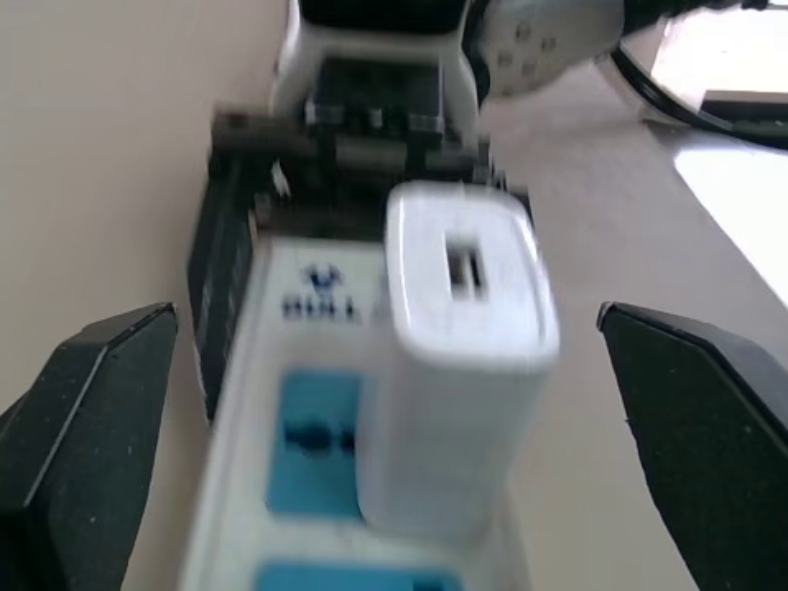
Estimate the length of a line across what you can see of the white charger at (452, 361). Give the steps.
Physical size ≈ 2.2 cm
Opposite edges: (384, 352), (547, 375)
Size in the image = √((547 - 384)² + (375 - 352)²) = 165 px
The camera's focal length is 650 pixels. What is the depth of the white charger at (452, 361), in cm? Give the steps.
Depth = focal length · physical size / size in the image = 650 · 2.2 / 165 = 8.7 cm
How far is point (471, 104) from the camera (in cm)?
19.3
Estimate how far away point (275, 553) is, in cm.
10.8
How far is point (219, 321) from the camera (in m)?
0.150
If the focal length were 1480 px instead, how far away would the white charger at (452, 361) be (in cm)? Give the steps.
Depth = focal length · physical size / size in the image = 1480 · 2.2 / 165 = 19.7 cm
